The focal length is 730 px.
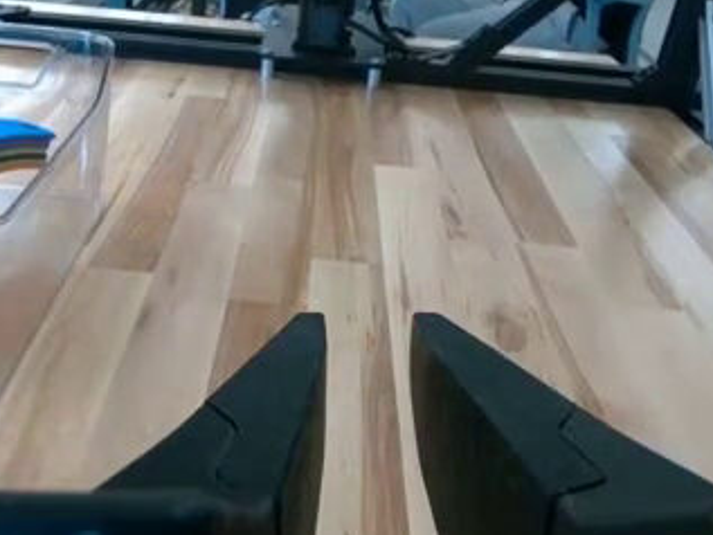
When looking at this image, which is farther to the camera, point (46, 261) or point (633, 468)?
point (46, 261)

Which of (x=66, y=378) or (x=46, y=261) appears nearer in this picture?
(x=66, y=378)

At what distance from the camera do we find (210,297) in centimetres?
39.8

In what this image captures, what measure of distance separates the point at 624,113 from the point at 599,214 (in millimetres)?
251

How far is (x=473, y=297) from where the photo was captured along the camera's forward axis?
427 mm

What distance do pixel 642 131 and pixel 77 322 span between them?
21.78 inches

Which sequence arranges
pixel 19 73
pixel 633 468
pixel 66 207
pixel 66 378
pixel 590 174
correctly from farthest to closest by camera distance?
pixel 19 73, pixel 590 174, pixel 66 207, pixel 66 378, pixel 633 468

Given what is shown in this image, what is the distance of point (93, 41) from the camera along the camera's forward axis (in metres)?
0.71

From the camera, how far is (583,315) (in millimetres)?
425

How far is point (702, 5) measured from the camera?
714 millimetres

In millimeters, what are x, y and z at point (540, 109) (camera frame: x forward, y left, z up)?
(725, -181, 158)

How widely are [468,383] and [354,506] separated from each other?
22.6 centimetres

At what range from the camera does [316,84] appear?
0.71m

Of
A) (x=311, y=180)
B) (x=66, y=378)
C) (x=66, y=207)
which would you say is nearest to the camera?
(x=66, y=378)

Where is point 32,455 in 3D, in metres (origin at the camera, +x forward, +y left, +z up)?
(0.293, 0.132, -0.076)

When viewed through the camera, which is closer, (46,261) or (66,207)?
(46,261)

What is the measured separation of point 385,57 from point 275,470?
0.70 metres

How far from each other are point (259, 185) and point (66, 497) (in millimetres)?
487

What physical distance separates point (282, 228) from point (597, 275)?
0.20 m

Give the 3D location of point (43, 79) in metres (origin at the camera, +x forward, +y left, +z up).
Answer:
(0.637, 0.285, 0.171)

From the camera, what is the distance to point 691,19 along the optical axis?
28.40 inches

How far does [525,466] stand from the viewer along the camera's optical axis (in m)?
0.07

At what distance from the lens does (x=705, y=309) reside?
1.467 feet
